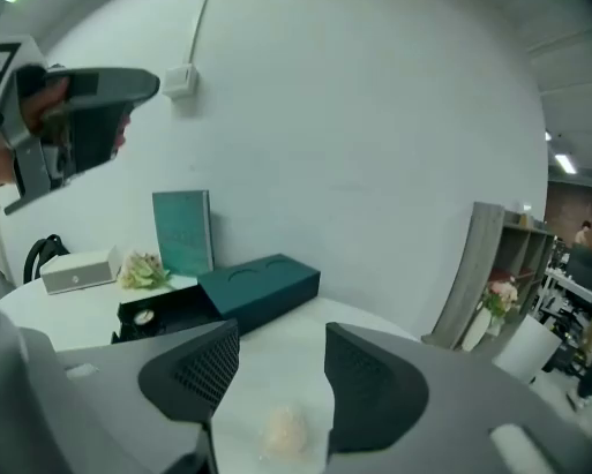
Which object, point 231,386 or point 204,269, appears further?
point 204,269

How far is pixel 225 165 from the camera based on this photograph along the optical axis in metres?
0.42

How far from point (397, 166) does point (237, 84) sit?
1.643 feet

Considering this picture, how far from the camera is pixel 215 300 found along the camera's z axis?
26.9 cm

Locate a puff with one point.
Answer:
(285,430)

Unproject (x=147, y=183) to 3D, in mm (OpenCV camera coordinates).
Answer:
(-452, -164, 417)

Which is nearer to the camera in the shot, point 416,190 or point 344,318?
point 344,318

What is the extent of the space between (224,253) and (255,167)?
0.853 feet

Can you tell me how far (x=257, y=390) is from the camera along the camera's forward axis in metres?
0.19

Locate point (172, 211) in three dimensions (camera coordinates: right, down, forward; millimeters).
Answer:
(-324, -68, 396)

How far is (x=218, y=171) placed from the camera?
428 mm

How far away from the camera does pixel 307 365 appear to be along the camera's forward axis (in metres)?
0.24

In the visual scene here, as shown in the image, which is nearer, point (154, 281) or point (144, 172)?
point (154, 281)

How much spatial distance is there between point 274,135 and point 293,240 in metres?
0.29

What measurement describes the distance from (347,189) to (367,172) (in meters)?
0.07

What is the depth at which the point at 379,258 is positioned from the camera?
0.52 m

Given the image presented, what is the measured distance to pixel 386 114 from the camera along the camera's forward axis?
0.41 metres

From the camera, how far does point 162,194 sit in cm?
38.4
